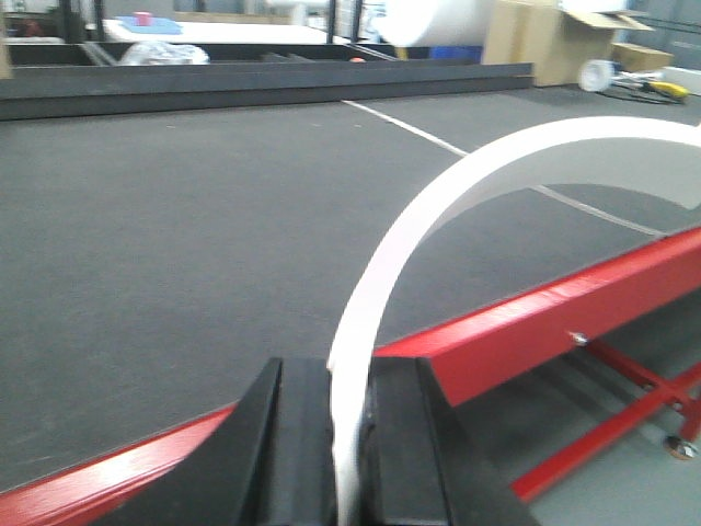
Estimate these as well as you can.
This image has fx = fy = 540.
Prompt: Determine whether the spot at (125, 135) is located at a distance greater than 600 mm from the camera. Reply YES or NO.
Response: YES.

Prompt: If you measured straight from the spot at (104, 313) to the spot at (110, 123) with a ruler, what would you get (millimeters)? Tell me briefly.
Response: Around 703 mm, point to point.

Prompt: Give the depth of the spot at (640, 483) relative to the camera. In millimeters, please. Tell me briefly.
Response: 1745 mm from the camera.

